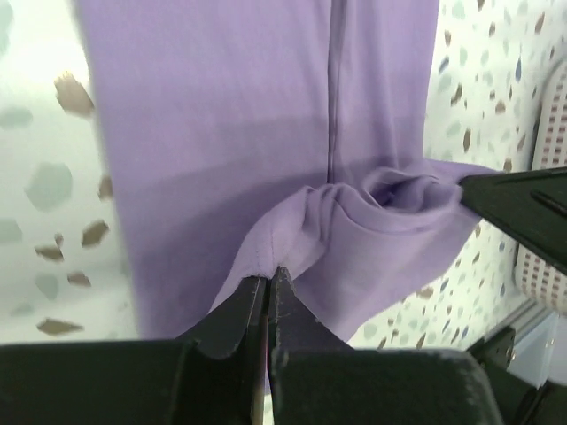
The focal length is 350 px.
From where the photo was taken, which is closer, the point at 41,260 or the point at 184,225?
the point at 41,260

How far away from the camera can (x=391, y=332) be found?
0.325 meters

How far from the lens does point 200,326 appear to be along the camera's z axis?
83 millimetres

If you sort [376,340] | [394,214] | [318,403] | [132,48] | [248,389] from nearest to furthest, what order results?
1. [318,403]
2. [248,389]
3. [132,48]
4. [394,214]
5. [376,340]

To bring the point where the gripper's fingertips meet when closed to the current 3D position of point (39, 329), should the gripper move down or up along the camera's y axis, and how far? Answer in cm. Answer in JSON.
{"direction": "down", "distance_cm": 2.8}

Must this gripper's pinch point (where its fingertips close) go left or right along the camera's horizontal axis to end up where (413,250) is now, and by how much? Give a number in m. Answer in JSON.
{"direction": "right", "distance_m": 0.079}

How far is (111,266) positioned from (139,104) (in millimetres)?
79

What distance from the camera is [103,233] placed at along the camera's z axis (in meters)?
0.163

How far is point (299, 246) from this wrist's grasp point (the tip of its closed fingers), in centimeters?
2.5

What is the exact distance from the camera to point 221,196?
0.188 metres

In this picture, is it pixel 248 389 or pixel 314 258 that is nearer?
pixel 248 389

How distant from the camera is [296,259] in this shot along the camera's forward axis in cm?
16.4

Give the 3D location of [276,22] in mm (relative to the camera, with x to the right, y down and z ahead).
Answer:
(-7, -102, 182)

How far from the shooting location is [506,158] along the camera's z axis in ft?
1.228

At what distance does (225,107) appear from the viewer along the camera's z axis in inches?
7.01

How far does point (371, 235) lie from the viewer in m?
0.179

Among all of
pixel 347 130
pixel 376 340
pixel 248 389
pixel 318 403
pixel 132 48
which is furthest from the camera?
pixel 376 340

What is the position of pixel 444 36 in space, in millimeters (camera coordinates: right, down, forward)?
(122, -141, 269)

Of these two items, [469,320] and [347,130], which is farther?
[469,320]

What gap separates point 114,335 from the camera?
0.177 m

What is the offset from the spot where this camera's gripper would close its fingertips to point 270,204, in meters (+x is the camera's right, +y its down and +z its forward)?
(-0.003, -0.031, 0.058)

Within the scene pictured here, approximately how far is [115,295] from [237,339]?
12.6 cm

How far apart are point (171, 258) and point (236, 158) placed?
0.208 feet

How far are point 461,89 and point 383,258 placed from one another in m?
0.199

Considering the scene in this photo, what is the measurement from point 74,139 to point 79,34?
0.140ft

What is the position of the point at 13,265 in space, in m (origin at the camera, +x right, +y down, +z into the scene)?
(-0.118, 0.021, 0.146)

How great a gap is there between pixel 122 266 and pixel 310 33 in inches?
6.32
